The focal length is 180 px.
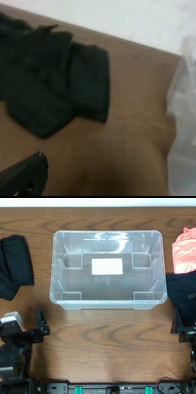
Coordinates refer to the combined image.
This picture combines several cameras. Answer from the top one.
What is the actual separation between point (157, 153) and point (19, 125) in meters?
0.222

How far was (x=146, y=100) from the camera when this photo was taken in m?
0.373

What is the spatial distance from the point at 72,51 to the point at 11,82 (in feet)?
0.419

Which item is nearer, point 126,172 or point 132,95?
point 126,172

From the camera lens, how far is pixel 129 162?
0.263 meters

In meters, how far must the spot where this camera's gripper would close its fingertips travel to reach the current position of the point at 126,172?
0.176

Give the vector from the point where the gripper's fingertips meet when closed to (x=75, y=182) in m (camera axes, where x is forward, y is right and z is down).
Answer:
(0.144, -0.044, 0.076)

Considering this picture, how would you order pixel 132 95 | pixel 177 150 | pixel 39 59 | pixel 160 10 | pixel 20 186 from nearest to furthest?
pixel 20 186 < pixel 177 150 < pixel 39 59 < pixel 132 95 < pixel 160 10

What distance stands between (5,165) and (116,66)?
320 millimetres

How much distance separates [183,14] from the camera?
488 millimetres

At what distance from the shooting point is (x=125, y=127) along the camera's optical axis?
0.313 metres

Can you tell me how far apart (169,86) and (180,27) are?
221 millimetres

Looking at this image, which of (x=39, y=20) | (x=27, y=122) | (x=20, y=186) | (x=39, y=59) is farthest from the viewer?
(x=39, y=20)

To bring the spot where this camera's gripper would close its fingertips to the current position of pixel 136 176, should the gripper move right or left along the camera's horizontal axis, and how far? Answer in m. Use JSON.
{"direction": "right", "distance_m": 0.040}

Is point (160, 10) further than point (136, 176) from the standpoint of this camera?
Yes

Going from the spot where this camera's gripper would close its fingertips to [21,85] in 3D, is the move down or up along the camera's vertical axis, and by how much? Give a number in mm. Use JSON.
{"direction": "up", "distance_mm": 53}

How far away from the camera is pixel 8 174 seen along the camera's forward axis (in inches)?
3.03

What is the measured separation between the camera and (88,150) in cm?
27.3

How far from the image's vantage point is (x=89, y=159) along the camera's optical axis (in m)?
0.263

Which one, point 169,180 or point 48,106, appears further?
point 48,106

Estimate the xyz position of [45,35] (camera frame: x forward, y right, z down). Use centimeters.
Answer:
(35.1, -9.6, -11.8)

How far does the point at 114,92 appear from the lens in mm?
381

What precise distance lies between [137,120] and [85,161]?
0.125 meters

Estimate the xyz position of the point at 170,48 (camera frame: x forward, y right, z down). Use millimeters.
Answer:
(562, 244, -166)

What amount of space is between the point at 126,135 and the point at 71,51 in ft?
0.637

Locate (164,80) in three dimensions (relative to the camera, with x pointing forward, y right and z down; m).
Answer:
(0.440, 0.174, -0.046)

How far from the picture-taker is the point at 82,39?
54.2cm
